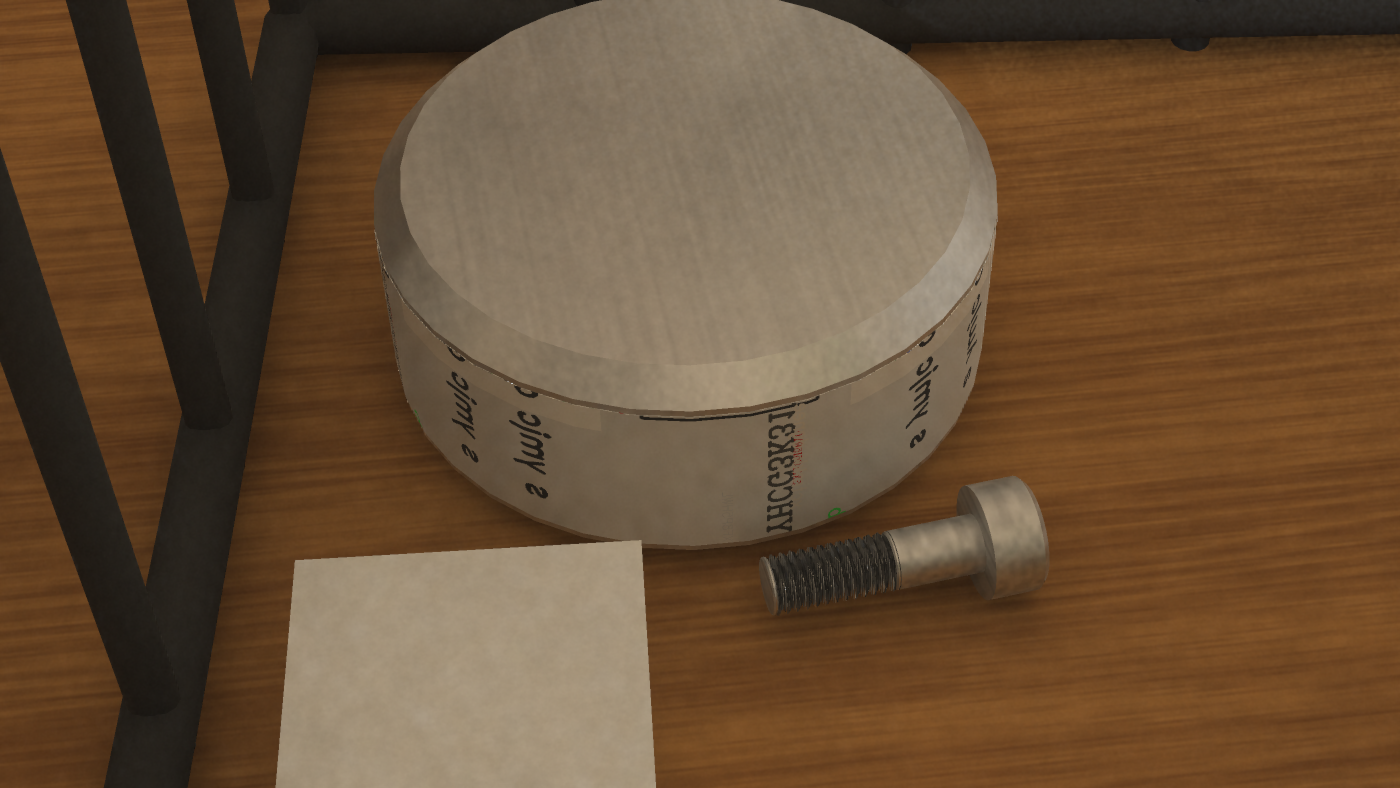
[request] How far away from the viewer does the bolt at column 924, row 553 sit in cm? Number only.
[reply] 26.9
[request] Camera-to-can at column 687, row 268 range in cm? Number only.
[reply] 27.0
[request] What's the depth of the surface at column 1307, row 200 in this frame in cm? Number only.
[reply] 33.0
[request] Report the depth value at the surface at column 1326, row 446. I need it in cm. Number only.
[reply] 29.5
